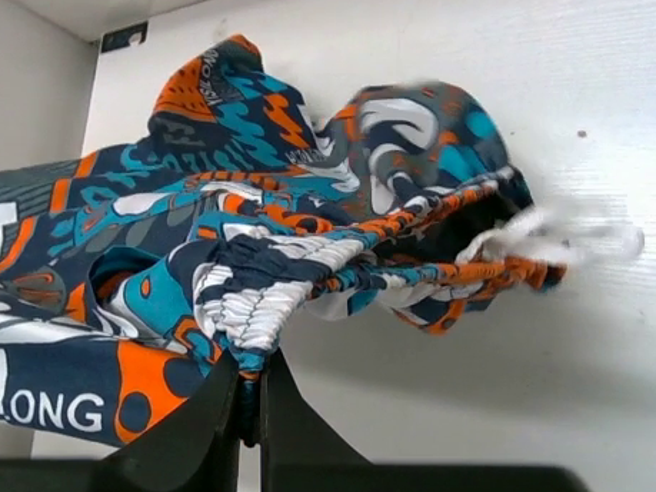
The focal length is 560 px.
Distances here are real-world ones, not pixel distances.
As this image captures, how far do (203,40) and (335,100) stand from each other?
0.798 ft

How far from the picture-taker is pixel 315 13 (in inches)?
25.81

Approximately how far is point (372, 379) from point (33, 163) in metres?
0.658

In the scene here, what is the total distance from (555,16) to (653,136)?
0.138 meters

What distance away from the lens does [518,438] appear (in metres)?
0.459

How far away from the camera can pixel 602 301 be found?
44.8 centimetres

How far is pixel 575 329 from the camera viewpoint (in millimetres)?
454

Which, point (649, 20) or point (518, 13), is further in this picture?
point (518, 13)

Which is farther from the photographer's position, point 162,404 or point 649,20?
point 649,20

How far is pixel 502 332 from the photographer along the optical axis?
1.582ft

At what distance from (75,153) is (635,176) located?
81.4 cm

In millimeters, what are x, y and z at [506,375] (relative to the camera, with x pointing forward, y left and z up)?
(473, -149, -109)

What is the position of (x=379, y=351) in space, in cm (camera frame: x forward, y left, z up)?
(53.7, -4.9, -10.1)

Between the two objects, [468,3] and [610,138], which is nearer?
[610,138]

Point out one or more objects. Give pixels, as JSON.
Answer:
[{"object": "white drawstring", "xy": [550, 236]}, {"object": "cloth", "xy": [177, 268]}]

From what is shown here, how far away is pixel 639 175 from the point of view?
17.85 inches

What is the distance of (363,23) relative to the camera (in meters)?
0.617

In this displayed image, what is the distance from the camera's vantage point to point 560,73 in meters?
0.499
